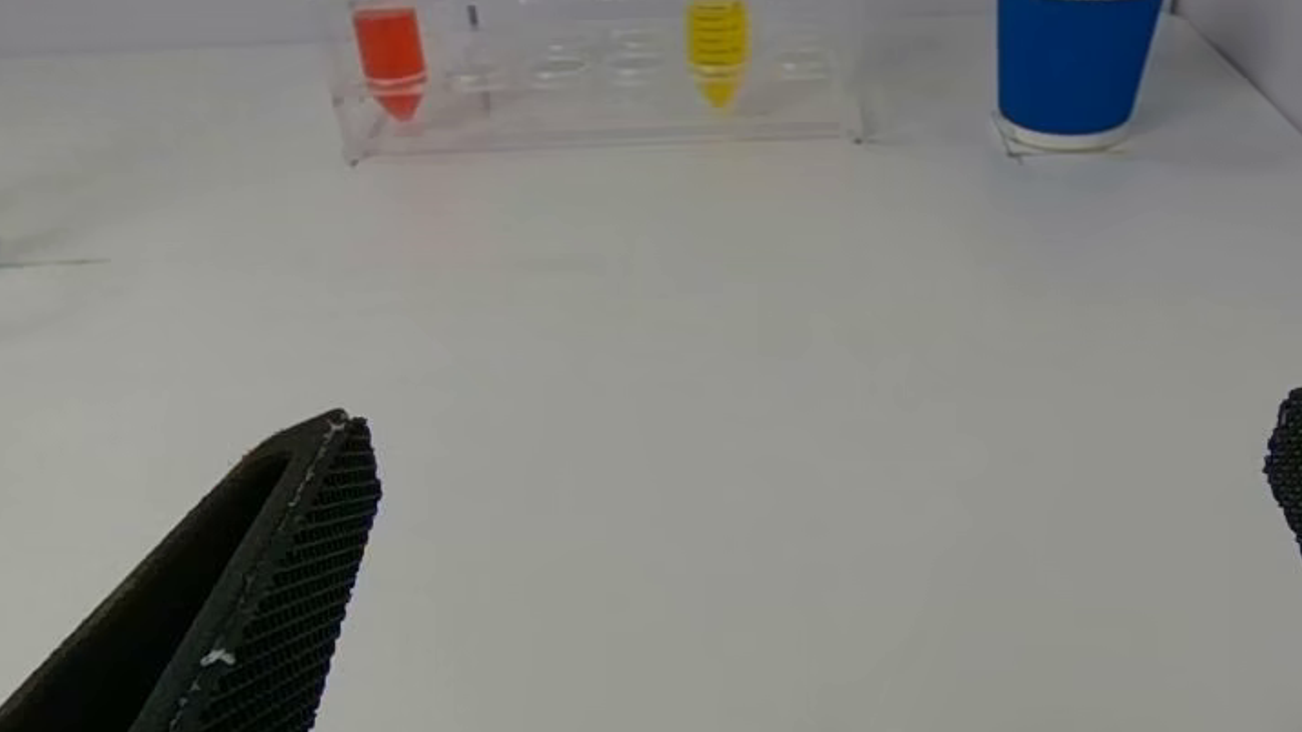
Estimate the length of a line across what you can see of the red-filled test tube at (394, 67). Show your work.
Physical size: about 4.8 cm
Endpoints: (382, 7), (405, 121)
Size in pixels = sqrt((405 - 382)^2 + (121 - 7)^2) = 116 px
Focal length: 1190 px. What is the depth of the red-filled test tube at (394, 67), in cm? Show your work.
Distance from the camera = focal length * physical size / size in pixels = 1190 * 4.8 / 116 = 49.2 cm
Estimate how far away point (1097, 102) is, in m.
0.500
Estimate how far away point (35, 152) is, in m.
0.563
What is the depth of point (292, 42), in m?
0.672
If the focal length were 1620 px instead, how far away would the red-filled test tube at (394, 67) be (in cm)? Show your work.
Distance from the camera = focal length * physical size / size in pixels = 1620 * 4.8 / 116 = 67.0 cm
